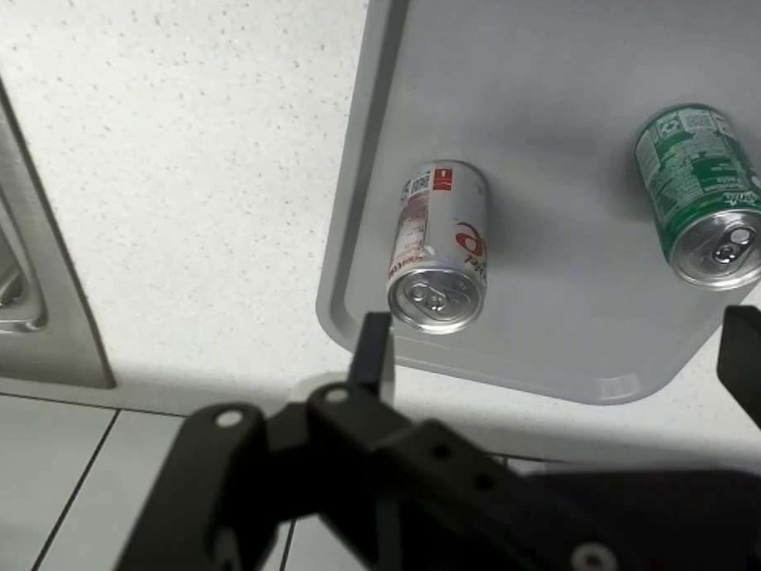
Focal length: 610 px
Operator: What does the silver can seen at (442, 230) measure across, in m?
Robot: 0.052 metres or so.
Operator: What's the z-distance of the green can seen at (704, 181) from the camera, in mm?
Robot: It's roughly 304 millimetres from the lens.
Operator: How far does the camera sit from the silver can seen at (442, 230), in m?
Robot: Depth: 0.337 metres.
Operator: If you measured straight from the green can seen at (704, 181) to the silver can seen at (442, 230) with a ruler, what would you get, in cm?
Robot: Approximately 13.7 centimetres.
